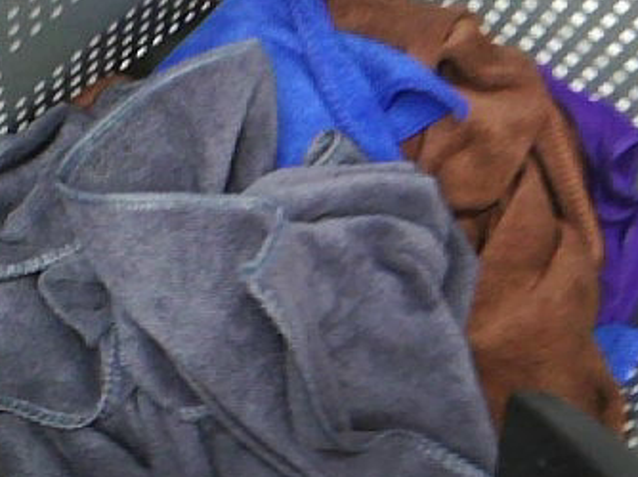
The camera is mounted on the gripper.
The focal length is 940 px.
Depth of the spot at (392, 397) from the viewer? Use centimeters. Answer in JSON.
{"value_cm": 33.0}

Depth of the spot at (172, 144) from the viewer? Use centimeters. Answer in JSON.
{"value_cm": 34.7}

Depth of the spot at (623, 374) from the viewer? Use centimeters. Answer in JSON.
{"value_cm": 40.0}

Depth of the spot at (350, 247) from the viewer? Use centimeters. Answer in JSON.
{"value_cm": 34.2}

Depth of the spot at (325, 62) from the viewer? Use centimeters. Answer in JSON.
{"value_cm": 39.4}

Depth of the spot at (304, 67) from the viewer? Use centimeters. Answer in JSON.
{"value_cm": 39.9}

